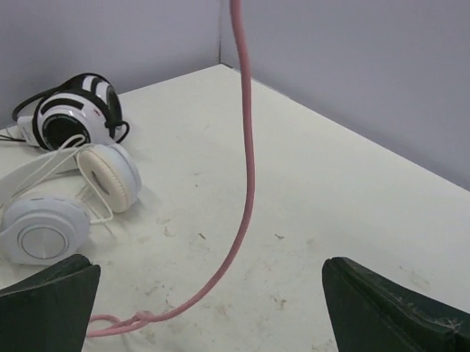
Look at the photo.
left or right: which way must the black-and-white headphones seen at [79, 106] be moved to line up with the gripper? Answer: right
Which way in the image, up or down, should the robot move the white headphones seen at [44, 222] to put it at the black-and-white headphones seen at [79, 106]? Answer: up
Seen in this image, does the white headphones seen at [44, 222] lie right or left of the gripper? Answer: left
